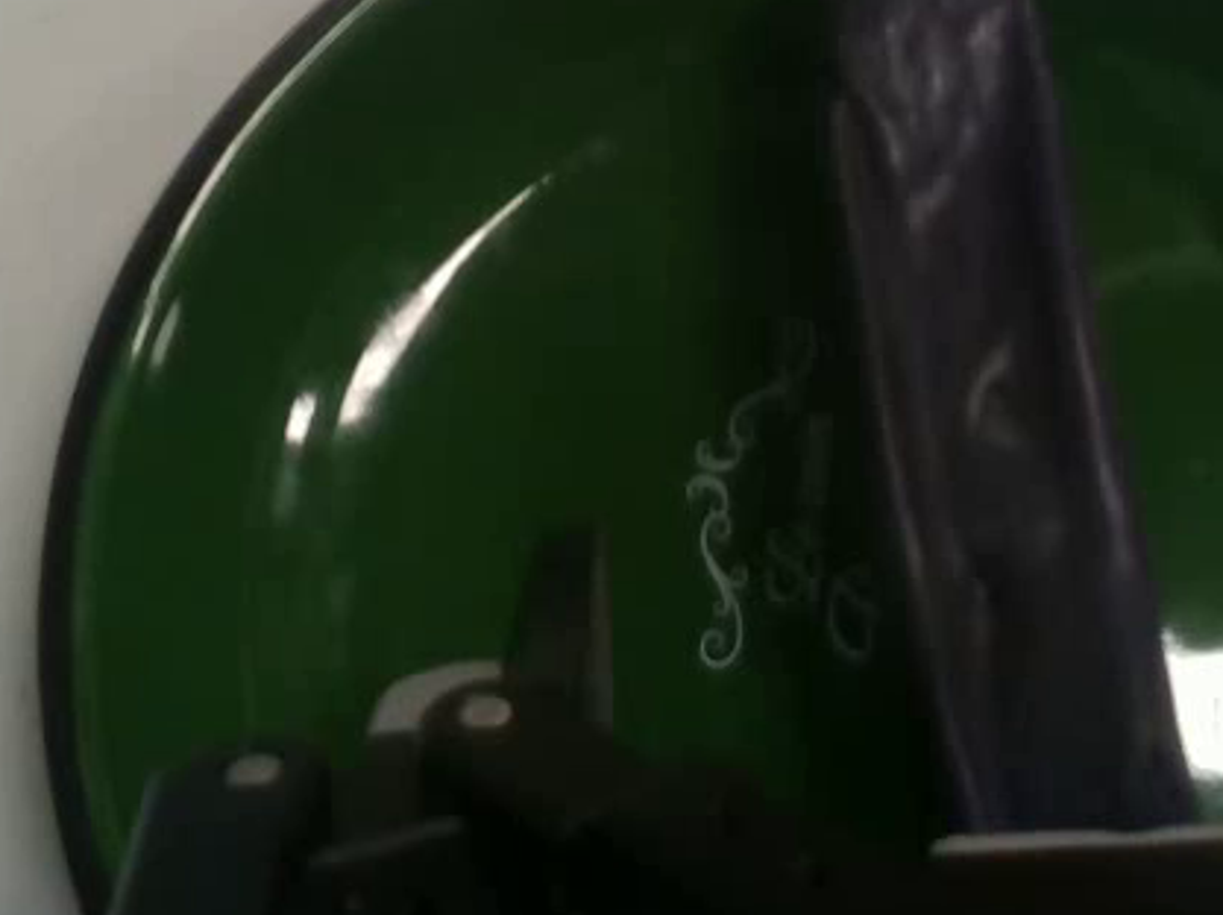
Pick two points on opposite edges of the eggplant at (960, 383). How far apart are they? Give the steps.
Physical span ≈ 2.8 cm
Edge pixels: (876, 400), (1091, 358)
Apparent span = √((1091 − 876)² + (400 − 358)²) = 219 px
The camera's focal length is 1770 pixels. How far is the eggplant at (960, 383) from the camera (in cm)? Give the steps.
Depth = focal length × physical span ÷ apparent span = 1770 × 2.8 ÷ 219 = 22.6 cm
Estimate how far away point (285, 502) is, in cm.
24.7
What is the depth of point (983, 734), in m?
0.21
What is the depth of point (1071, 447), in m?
0.22
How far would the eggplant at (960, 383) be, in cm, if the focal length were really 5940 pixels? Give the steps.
Depth = focal length × physical span ÷ apparent span = 5940 × 2.8 ÷ 219 = 75.9 cm
